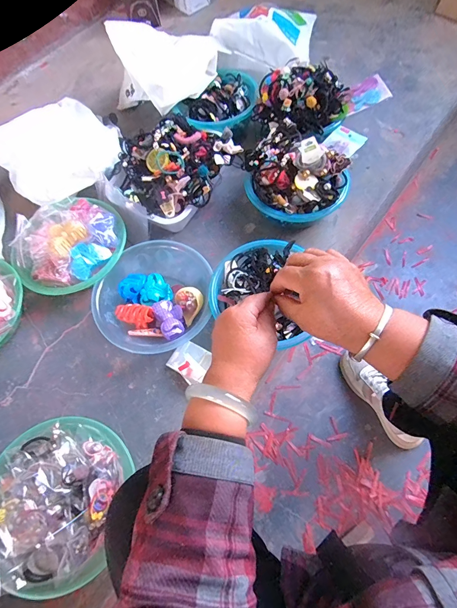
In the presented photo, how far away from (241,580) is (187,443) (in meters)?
0.108

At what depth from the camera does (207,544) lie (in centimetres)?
24.2

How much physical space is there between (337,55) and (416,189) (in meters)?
0.491

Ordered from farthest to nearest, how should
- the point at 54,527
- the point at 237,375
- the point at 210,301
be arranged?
the point at 210,301 > the point at 54,527 > the point at 237,375

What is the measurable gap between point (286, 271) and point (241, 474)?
19.1 centimetres

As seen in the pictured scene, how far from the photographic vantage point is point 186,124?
0.772 meters

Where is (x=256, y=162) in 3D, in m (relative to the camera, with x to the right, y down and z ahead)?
(0.061, -0.309, 0.726)

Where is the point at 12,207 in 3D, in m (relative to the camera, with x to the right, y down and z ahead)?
(-0.536, -0.239, 0.827)

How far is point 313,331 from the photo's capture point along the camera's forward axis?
315 mm

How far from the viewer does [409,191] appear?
103.9 centimetres

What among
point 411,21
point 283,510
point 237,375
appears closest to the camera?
point 237,375

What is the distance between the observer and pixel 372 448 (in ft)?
2.384

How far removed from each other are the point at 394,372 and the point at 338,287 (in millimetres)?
91

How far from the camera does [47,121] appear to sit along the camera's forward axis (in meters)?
0.835

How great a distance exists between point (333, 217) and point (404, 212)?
381 millimetres

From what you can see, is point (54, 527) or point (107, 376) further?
point (107, 376)

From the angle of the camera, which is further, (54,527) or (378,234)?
(378,234)

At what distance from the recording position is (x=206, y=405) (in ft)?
0.961

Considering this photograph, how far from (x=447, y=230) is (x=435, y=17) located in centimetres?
78.5

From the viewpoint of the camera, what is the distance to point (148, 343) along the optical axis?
65.1 cm

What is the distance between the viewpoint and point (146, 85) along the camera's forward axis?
82.1 cm

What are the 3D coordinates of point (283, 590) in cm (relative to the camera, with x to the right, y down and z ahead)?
(6.0, 31.2, 34.4)
